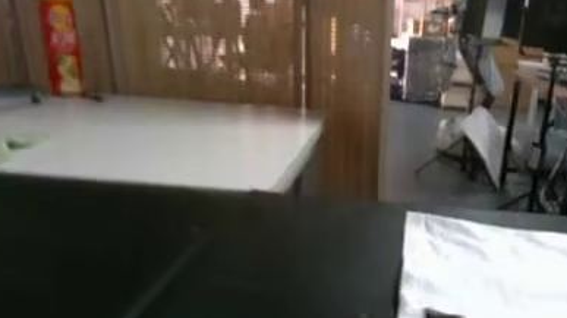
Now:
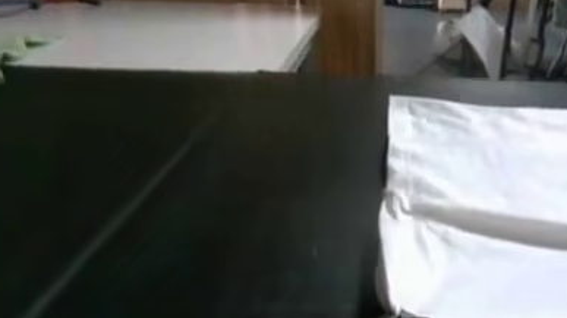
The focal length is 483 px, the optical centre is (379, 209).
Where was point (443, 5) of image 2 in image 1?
[445, 102]
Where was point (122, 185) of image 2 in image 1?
out of view
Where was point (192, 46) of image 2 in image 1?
[186, 153]
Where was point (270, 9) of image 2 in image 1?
[275, 112]
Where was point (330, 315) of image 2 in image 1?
out of view
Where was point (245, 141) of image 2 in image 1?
[221, 290]
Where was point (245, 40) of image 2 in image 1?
[243, 148]
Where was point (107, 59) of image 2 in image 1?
[92, 166]
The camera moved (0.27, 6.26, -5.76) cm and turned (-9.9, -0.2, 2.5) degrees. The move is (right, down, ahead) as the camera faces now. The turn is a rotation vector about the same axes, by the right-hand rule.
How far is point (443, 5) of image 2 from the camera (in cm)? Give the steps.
Same point in image 1: (445, 102)
Lens distortion: small
Corrected for the turn = (445, 102) rotated by (9.9, 0.2, -2.5) degrees = (444, 7)
Disparity in y = 7 - 5 = 2 px, too small to triangulate
Estimated depth ≈ 581.7 cm
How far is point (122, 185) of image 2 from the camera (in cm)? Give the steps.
Same point in image 1: out of view, so can't triangulate
Estimated depth ≈ 35.1 cm
